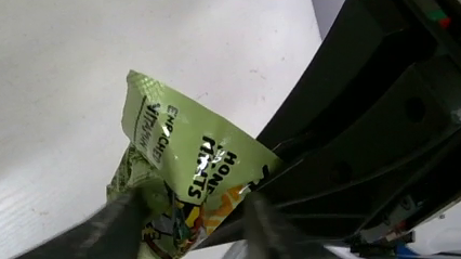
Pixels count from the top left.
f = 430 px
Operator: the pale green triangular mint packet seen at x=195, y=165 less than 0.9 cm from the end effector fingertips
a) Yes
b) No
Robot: b)
